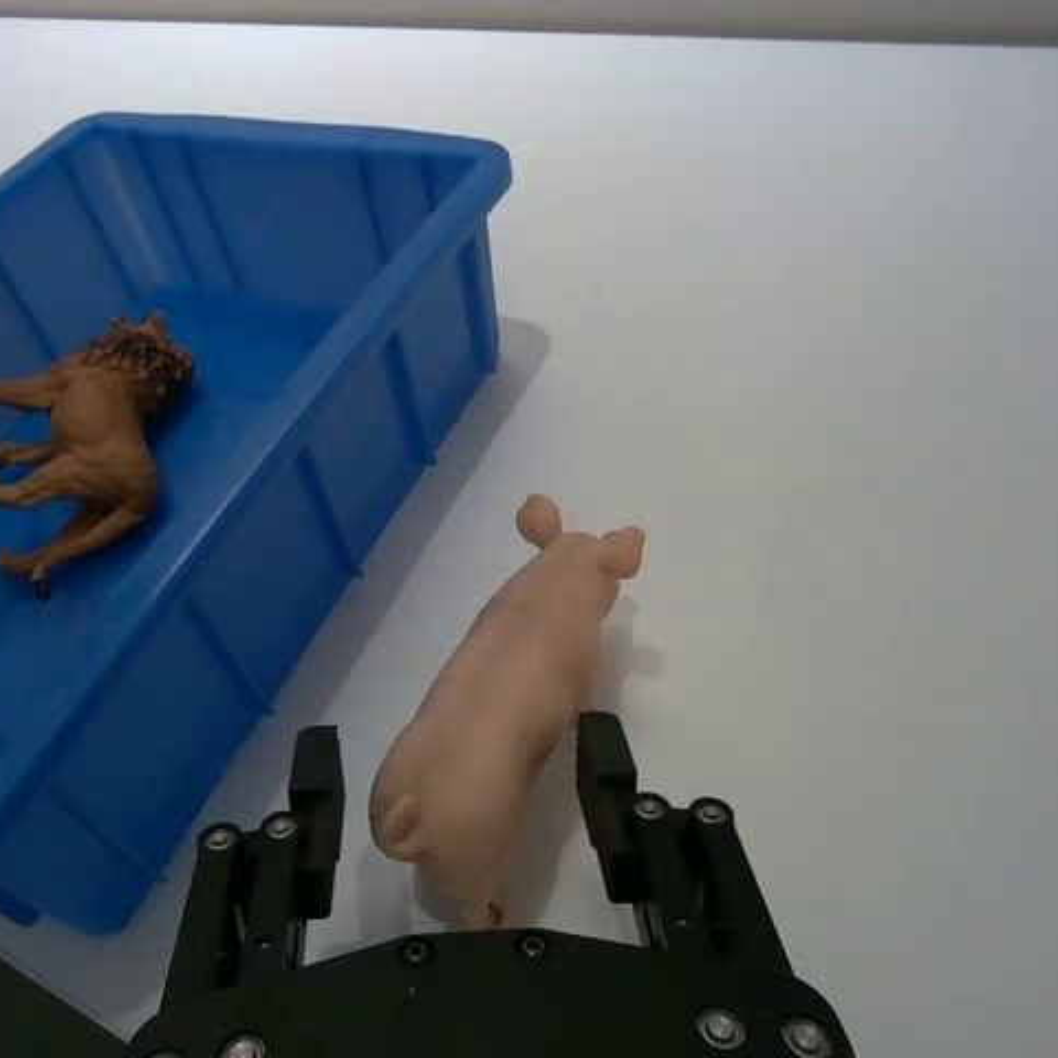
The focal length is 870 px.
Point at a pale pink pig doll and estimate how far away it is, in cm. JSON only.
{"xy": [450, 792], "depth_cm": 15.4}
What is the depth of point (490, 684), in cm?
16.6
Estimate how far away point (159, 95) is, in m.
0.506
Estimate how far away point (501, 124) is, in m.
0.418
